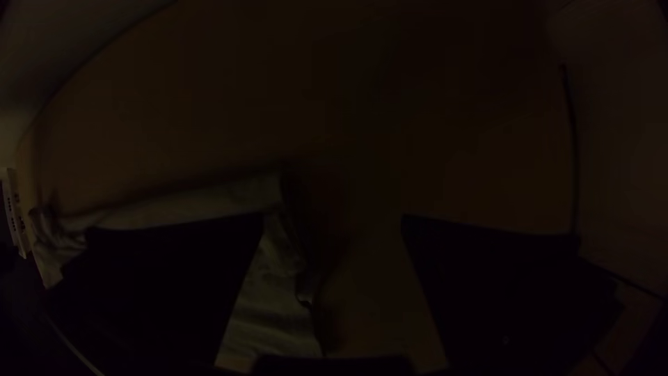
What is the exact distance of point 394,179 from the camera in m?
0.164

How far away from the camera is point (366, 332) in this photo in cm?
17.0

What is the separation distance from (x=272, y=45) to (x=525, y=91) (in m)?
0.223

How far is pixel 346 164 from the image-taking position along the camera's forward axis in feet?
0.537

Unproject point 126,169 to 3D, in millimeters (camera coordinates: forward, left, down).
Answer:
(165, 197, 10)

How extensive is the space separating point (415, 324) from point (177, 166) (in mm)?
247

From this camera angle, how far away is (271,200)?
150 millimetres

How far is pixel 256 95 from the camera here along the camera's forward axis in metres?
0.163

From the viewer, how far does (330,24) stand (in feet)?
0.526

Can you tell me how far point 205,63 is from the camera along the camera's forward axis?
0.162 metres

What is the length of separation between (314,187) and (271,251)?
0.052 m

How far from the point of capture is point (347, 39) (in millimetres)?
161

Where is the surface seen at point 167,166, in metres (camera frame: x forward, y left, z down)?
(0.165, 0.138, 0.006)

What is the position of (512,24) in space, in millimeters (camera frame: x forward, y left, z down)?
(159, -179, -135)

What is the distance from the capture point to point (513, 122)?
0.531ft

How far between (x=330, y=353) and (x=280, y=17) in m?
0.296

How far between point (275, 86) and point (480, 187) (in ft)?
0.574

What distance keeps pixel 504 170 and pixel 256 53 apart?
22.0 centimetres
